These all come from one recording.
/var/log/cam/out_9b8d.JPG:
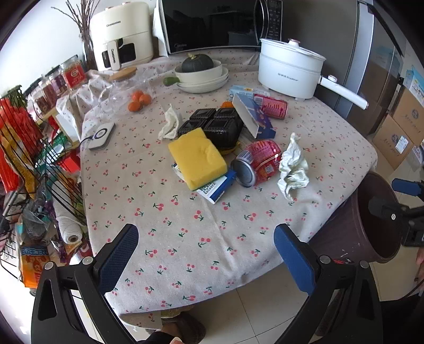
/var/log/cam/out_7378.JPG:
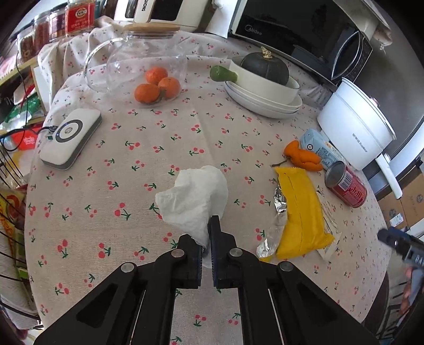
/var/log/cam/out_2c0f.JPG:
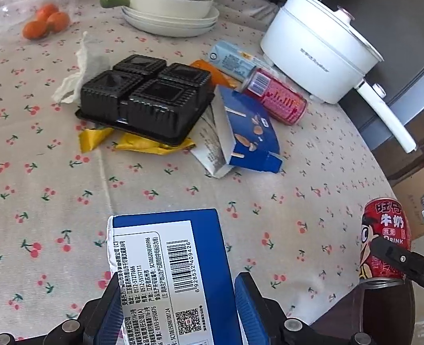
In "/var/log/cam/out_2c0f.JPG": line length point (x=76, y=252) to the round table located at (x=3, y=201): 7.9 centimetres
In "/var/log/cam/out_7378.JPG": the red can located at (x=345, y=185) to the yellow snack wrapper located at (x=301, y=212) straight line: 11.7 centimetres
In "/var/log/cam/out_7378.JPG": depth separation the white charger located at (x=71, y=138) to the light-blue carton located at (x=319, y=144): 8.2 centimetres
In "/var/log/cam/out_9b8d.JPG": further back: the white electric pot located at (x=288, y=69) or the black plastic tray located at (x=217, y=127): the white electric pot
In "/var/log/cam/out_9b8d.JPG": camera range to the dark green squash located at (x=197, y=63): 38.8 centimetres
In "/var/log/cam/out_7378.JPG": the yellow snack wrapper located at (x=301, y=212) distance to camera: 15.5 centimetres
